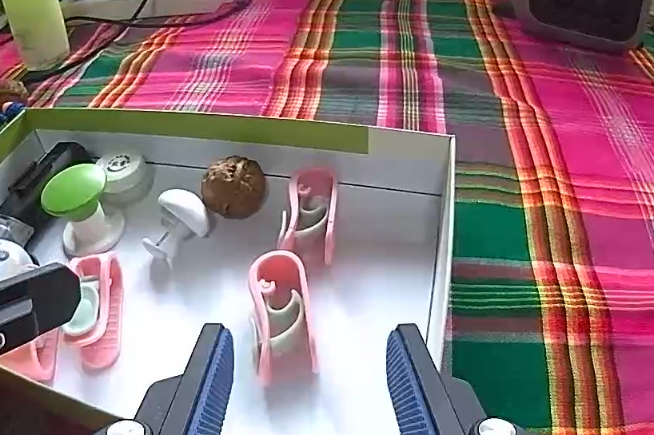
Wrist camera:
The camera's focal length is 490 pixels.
Is a gripper opening of 10 millimeters too small to fit around the brown ball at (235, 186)? -> yes
Would the gripper, opening to 8 millimeters, be wide enough for the pink clip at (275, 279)? -> no
Measured from the camera's view, what's the offset of the brown ball at (235, 186) from the pink clip at (275, 279) in left/right, up/down and forward/back? -> 19 millimeters to the left, 36 millimeters up and 28 millimeters forward
